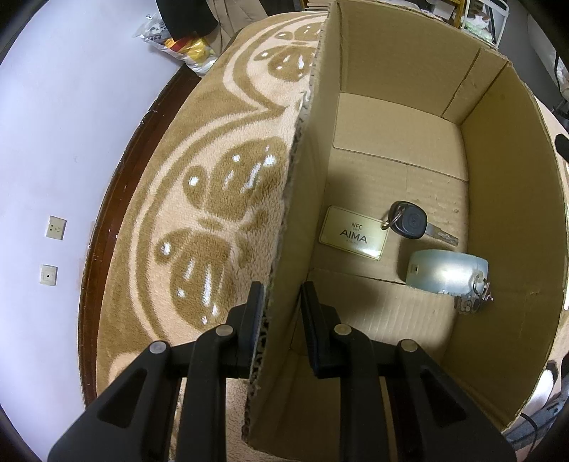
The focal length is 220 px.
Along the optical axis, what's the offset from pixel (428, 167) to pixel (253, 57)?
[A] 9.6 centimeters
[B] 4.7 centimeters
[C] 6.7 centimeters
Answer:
A
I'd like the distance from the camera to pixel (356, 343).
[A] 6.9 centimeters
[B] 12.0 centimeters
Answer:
A
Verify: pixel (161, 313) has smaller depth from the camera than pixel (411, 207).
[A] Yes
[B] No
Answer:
B
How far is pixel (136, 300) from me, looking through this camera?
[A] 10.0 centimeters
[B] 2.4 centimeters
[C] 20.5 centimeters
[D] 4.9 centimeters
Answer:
C
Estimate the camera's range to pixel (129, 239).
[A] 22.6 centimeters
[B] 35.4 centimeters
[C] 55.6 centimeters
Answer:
A
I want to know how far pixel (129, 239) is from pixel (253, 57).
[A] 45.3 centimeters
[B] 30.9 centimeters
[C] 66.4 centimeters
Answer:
B
